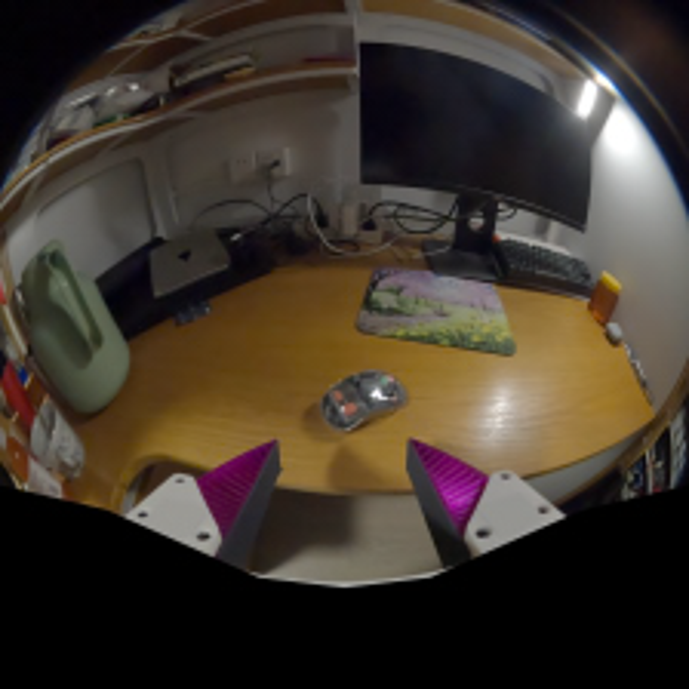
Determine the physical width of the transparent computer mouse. 48 millimetres
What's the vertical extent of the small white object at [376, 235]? 41 millimetres
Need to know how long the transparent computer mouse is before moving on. 87 millimetres
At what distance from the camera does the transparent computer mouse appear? 290 millimetres
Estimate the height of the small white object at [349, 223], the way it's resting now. 108 millimetres
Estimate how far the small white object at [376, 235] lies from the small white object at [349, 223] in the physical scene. 92 millimetres
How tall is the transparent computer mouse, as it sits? 34 millimetres
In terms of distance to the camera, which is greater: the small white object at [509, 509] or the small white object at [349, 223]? The small white object at [349, 223]
